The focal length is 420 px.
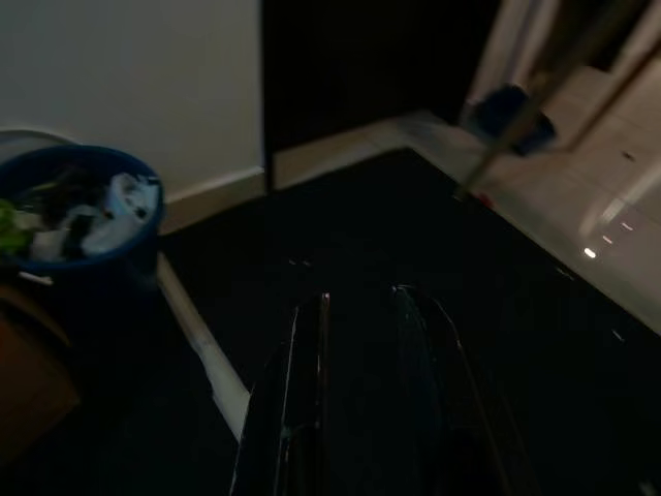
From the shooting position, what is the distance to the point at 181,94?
87.0cm

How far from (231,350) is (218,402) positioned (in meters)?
0.107

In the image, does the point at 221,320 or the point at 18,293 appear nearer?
the point at 18,293

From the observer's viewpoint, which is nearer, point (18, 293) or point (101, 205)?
point (18, 293)

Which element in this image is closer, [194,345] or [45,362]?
[45,362]

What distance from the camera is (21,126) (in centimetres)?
73.8

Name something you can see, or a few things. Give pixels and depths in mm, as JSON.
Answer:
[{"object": "bin", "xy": [77, 212], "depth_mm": 737}]

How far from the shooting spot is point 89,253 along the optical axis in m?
0.691

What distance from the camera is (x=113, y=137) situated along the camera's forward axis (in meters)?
0.846

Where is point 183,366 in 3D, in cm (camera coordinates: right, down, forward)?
(-29.0, 24.6, 83.6)

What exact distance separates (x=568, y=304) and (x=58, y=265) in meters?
1.078

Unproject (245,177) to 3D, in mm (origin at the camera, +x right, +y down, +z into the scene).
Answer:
(-223, -170, 1115)

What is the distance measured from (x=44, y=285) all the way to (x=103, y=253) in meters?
0.094

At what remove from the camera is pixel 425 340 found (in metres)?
0.081

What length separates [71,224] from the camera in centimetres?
69.1

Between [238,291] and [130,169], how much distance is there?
1.123 ft

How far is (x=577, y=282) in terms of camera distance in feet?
3.583

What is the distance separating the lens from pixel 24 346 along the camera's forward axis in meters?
0.600
